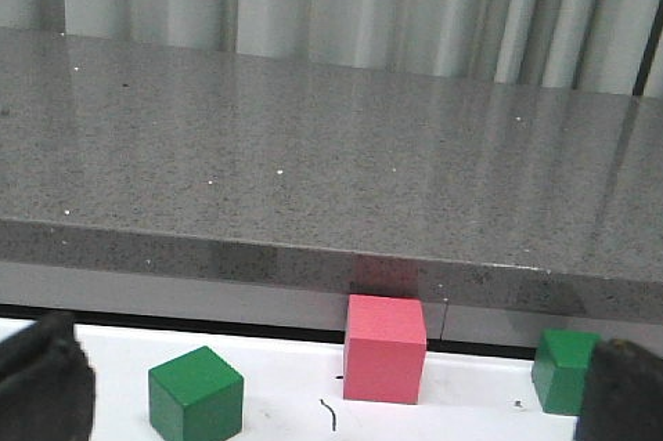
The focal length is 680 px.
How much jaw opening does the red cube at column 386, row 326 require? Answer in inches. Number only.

2.4

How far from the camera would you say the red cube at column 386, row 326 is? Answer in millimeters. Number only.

525

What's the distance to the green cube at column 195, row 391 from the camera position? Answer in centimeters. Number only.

45.7

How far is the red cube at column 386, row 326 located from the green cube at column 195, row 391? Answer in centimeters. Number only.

15.2

